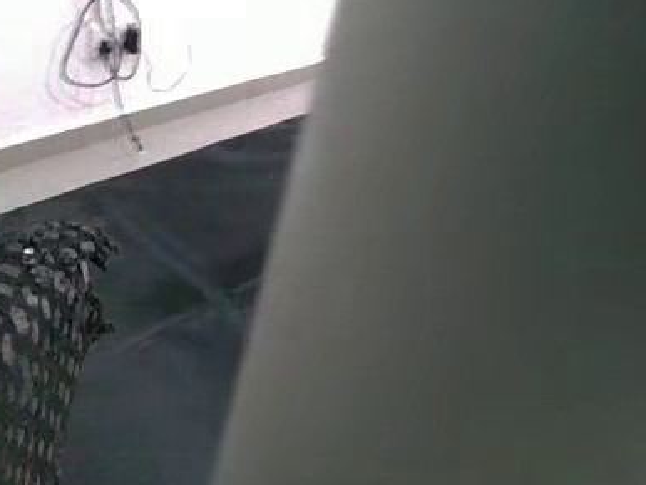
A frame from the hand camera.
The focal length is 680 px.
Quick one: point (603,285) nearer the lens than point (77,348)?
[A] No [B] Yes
[B] Yes

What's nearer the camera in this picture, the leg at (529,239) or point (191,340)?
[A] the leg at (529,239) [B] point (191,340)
[A] the leg at (529,239)

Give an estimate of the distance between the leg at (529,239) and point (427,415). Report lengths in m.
0.017 m

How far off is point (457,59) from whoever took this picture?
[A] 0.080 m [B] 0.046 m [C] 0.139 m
[B] 0.046 m

